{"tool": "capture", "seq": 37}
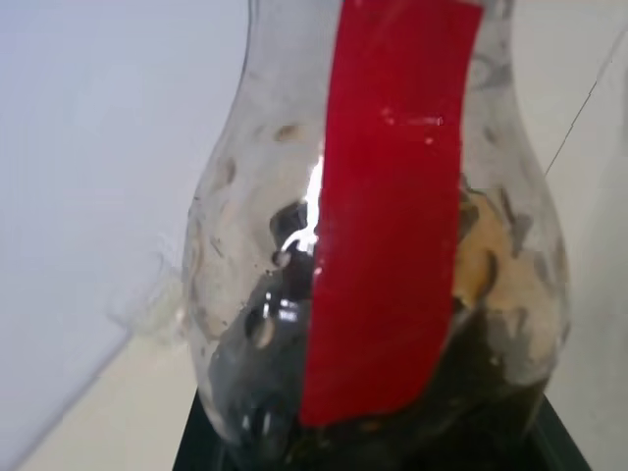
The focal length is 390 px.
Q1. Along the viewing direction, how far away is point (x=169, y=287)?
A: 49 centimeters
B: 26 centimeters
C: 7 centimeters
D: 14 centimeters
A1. A

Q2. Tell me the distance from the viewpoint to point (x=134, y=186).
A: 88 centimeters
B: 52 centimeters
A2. B

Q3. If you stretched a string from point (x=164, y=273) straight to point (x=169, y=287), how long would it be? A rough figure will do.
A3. 2 centimeters

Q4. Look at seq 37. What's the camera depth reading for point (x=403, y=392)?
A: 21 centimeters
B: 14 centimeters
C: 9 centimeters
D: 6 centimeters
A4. C

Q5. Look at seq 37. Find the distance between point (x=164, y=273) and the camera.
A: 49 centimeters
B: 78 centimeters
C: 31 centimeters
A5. A

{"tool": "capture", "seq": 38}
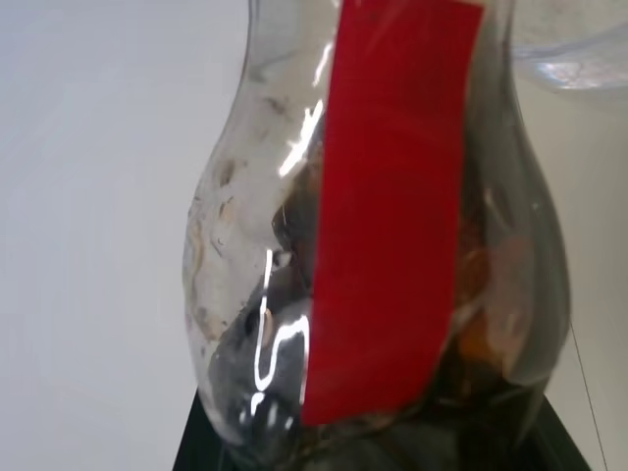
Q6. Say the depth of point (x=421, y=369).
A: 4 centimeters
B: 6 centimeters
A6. B

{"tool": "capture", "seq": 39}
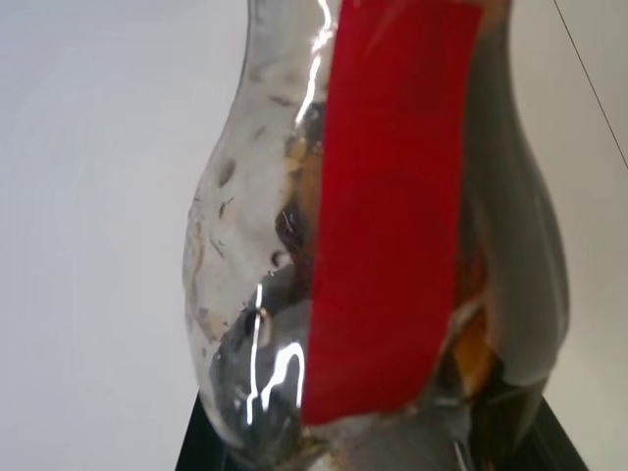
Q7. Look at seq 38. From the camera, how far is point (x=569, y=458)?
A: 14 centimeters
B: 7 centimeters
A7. B

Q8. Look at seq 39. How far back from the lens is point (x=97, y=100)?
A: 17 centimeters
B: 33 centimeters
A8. B

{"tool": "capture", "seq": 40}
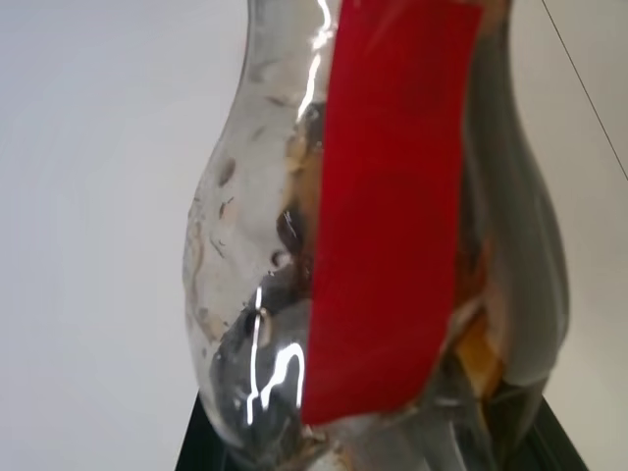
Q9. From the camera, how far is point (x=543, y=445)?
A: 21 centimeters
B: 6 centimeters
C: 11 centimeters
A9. B

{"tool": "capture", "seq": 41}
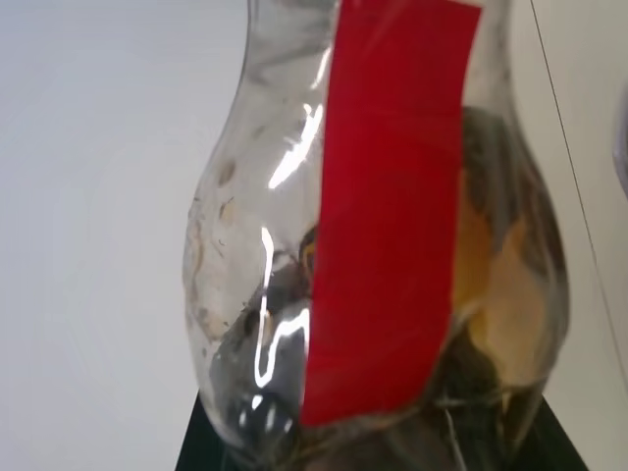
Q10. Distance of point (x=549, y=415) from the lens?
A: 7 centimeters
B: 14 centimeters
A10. A

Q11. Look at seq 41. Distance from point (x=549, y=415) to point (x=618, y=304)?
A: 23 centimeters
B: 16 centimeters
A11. A

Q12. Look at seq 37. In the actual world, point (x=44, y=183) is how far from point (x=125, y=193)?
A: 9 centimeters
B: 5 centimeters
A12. A

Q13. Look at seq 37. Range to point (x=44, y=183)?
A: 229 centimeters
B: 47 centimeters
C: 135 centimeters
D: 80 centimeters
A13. B

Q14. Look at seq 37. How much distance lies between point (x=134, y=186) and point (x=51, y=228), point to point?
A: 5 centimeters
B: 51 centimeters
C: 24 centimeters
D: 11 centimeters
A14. D

